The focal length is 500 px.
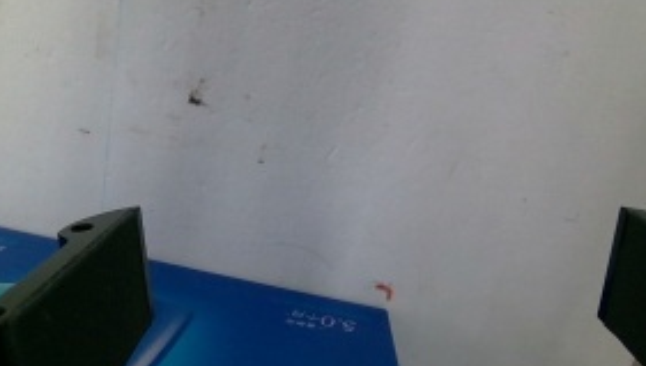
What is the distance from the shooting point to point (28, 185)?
25.4cm

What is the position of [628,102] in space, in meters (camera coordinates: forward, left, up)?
(0.240, -0.148, 0.039)

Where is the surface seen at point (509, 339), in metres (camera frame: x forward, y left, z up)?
(0.265, -0.102, -0.085)

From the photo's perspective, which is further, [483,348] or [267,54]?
[483,348]

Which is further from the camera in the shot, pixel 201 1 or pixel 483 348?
pixel 483 348

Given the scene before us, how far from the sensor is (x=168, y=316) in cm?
20.8

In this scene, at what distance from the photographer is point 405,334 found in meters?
0.27

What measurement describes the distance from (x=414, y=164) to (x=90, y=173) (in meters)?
0.16

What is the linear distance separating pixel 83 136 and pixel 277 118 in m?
0.10

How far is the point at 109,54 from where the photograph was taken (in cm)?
24.1

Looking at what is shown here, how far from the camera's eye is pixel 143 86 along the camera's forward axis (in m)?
0.24

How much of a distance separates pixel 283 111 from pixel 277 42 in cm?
3.2

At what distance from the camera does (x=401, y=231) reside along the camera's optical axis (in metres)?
0.25

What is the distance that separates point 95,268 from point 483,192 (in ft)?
0.68

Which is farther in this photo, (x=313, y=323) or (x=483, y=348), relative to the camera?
(x=483, y=348)

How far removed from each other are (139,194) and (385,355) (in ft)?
0.47

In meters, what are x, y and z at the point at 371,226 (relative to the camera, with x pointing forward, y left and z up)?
(0.254, -0.025, -0.022)

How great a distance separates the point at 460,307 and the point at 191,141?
0.536 feet

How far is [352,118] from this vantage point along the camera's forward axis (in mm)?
244

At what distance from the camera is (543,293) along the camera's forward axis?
260 mm

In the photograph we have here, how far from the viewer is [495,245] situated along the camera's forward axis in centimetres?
25.5
